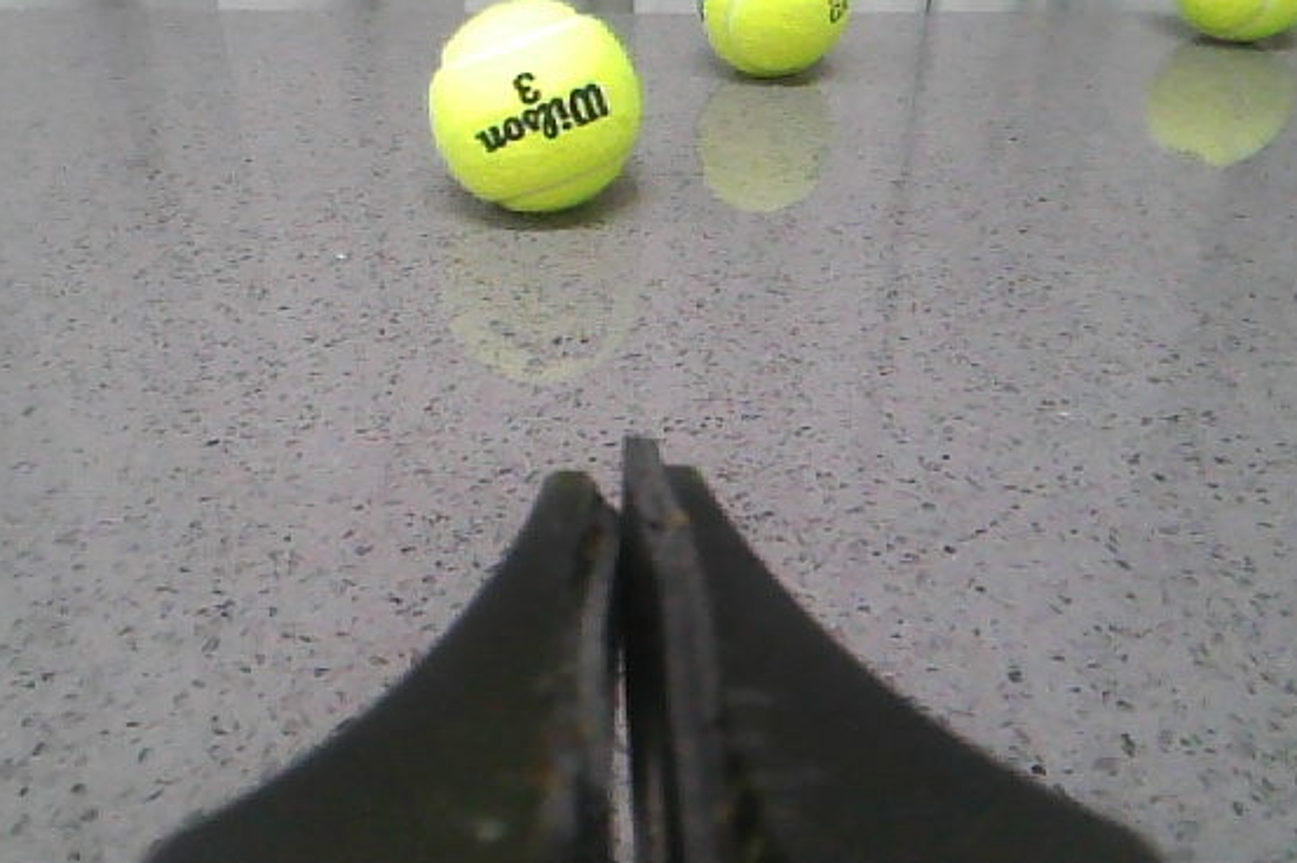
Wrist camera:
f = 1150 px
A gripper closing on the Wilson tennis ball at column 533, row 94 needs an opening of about 7 cm.
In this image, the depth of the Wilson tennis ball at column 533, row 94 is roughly 36 cm.
